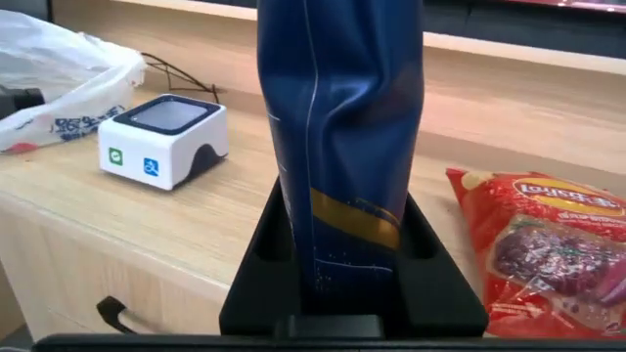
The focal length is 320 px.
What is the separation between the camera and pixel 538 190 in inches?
11.40

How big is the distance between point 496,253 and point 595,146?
0.454 metres

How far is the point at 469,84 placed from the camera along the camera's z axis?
1.832 feet

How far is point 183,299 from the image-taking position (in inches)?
10.34

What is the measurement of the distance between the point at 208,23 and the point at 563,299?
0.755m

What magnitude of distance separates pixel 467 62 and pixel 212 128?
0.445 meters

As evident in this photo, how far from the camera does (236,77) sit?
728mm

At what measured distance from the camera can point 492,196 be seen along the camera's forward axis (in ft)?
0.975

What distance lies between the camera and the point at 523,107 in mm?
542

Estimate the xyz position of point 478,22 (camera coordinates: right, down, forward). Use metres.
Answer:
(0.923, -0.855, 1.743)

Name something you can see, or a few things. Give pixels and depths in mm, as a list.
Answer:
- red chip bag (558, 243): 226 mm
- blue refill pouch (341, 147): 60 mm

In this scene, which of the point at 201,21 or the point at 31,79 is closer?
the point at 31,79

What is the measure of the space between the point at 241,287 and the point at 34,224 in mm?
343

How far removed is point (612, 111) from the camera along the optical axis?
499 millimetres

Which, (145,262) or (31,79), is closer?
(145,262)

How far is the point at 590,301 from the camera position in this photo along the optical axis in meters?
0.205

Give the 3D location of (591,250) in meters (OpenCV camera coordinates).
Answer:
(0.192, 0.050, 0.217)

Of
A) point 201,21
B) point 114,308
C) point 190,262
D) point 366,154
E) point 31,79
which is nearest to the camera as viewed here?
point 366,154
